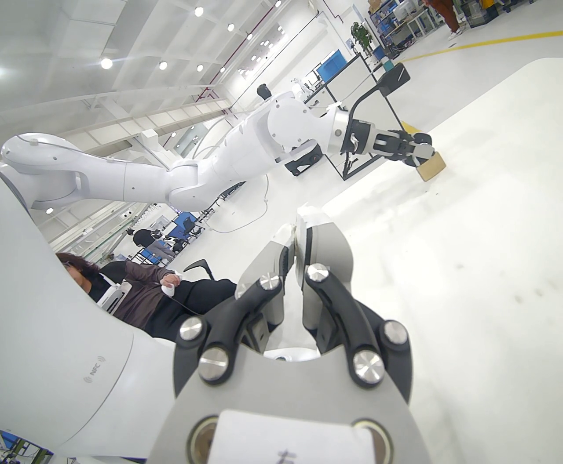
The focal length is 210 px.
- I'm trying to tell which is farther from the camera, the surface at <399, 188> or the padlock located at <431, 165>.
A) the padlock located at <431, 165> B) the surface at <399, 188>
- B
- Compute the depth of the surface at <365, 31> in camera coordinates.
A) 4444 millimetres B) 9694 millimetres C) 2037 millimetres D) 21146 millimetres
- A
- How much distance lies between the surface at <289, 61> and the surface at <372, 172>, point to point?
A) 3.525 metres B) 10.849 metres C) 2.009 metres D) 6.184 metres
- D
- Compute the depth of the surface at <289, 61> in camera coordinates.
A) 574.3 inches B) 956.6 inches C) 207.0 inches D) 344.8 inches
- C
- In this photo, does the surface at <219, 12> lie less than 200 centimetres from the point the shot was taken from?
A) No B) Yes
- A
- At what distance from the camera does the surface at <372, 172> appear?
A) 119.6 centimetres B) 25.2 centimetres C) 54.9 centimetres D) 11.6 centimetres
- C
